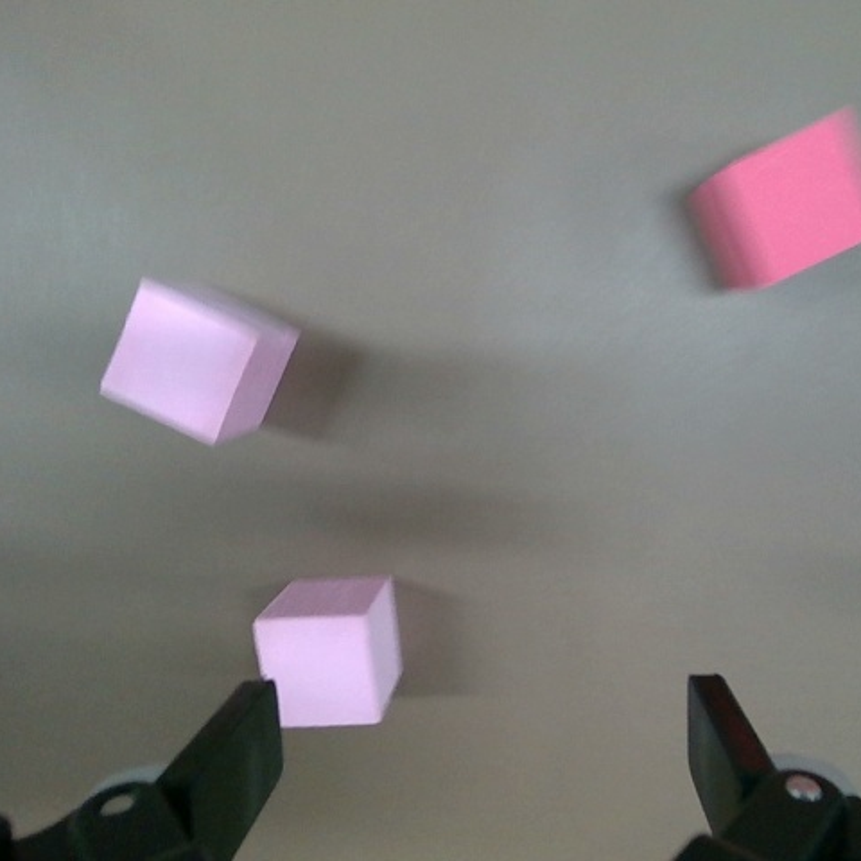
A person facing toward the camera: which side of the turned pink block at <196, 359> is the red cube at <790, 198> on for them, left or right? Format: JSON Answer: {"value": "left"}
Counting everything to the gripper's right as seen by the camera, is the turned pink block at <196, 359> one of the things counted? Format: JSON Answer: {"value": "no"}
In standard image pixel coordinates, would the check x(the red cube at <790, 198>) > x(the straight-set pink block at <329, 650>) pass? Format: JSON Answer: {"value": "yes"}
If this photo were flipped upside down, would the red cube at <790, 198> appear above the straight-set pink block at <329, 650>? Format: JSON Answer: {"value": "no"}
